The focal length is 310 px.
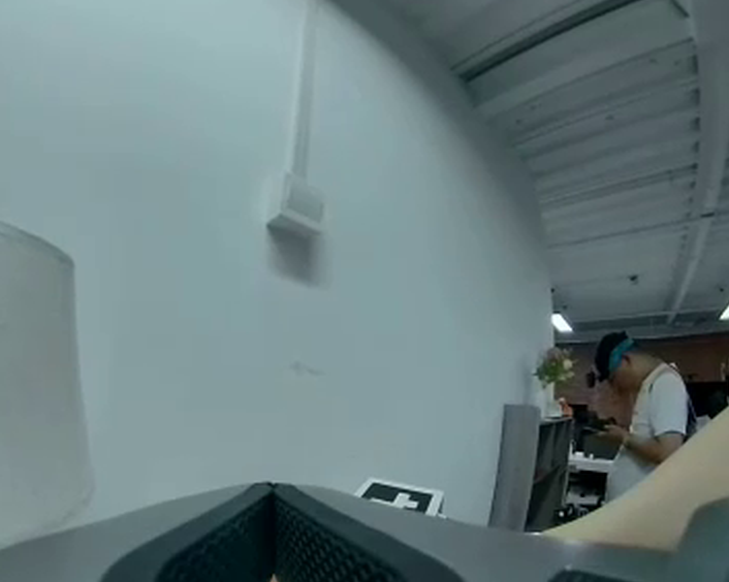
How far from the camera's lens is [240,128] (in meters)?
0.481

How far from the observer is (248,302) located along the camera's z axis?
17.12 inches

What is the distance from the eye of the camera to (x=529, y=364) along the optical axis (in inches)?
55.42

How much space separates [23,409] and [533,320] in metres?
1.757

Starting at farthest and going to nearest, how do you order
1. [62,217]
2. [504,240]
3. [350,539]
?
1. [504,240]
2. [62,217]
3. [350,539]

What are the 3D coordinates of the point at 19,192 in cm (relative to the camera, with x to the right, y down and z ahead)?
(-39.1, -13.9, 22.4)

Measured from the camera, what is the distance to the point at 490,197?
51.72 inches

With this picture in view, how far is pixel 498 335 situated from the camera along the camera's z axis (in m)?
1.138

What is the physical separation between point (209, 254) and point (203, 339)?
0.400ft

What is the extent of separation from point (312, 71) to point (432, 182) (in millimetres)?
454

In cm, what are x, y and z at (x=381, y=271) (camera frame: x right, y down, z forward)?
(3.5, -4.1, 67.8)

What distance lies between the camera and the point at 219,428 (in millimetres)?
362

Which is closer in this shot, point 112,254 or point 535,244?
point 112,254

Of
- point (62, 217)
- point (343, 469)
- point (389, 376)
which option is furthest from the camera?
point (389, 376)

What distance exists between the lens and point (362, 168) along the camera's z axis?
70.1cm

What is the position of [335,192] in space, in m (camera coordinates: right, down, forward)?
(-0.052, -0.196, 0.621)

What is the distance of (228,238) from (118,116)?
0.246 metres

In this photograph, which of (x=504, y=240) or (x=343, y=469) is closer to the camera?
(x=343, y=469)

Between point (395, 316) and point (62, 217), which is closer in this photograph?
point (62, 217)

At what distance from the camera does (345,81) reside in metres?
0.739

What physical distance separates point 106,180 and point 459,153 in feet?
3.757

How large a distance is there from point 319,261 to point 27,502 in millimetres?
512

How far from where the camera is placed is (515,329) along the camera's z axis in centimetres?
129.1
